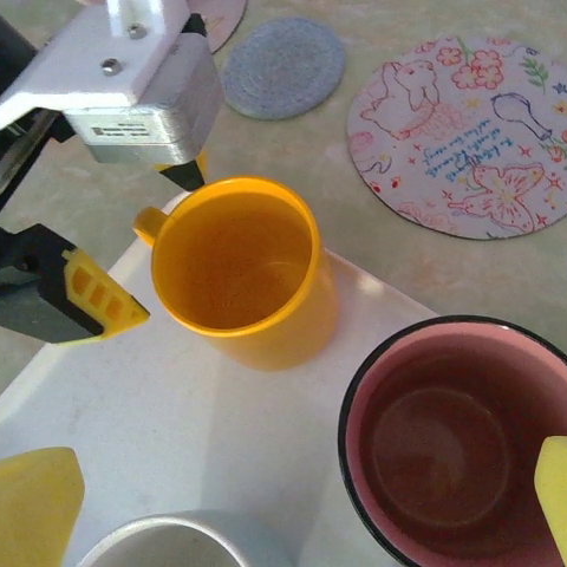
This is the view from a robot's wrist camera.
1. If the image is revealed gradually from the bottom up, which of the yellow mug at column 242, row 277 or the pink cup at column 453, row 406 appears first?
The pink cup.
2. Looking at this photo's reflection in a mirror, which side of the picture is the tray at column 174, row 428 on, right or left?
Right.
3. Looking at this photo directly, which side of the picture is the pink cup at column 453, row 406 on, left or right?
Right.
4. If you cropped rows off the bottom of the photo one at a time, which of the pink cup at column 453, row 406 or the yellow mug at column 242, row 277 would disappear first?
The pink cup.
